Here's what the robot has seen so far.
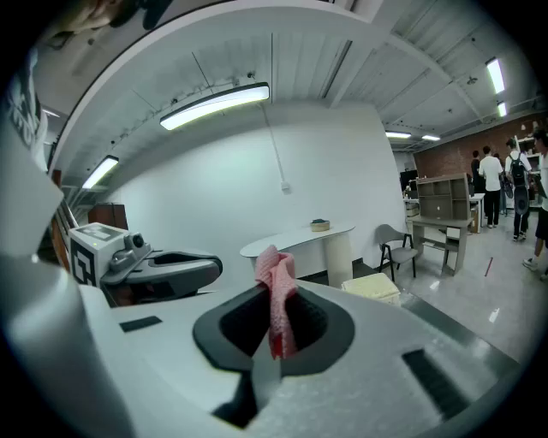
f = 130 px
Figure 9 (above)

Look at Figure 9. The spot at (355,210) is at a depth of 166 cm.
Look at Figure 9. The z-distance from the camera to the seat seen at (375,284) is 71 cm.
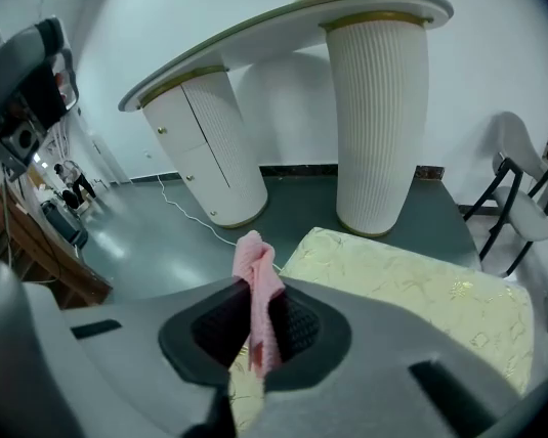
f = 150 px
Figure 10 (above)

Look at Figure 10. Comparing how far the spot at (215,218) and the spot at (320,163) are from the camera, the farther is the spot at (320,163).
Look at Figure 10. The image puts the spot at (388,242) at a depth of 59 cm.
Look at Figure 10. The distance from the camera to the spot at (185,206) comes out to 111 cm.
